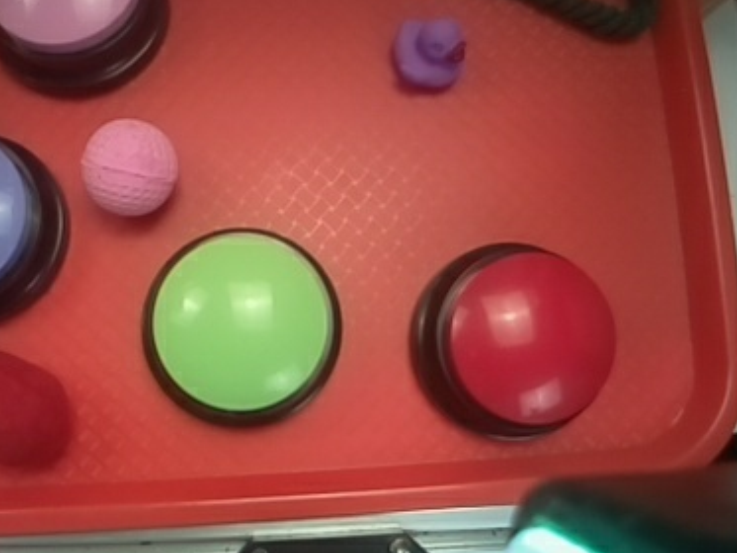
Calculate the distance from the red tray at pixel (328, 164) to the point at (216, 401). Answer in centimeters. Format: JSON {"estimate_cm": 12.3}
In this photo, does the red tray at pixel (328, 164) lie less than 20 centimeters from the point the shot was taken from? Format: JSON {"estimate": false}
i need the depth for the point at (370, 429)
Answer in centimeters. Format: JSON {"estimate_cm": 29.6}
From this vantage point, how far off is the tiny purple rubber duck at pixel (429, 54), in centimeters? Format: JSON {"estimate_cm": 30.9}
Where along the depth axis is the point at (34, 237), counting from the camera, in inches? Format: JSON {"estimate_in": 10.8}
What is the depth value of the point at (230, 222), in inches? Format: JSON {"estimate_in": 11.9}
